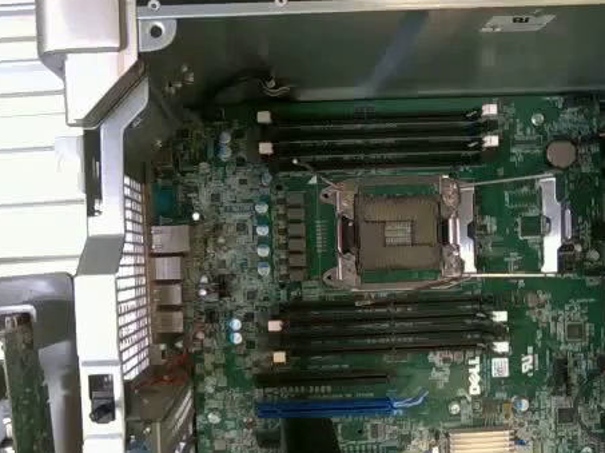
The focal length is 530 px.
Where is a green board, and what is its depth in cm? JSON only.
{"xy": [213, 175], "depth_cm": 35.6}
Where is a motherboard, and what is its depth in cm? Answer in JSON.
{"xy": [385, 267], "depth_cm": 35.5}
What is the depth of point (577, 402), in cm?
34.9
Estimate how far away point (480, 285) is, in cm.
35.6
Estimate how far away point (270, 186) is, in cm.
35.6
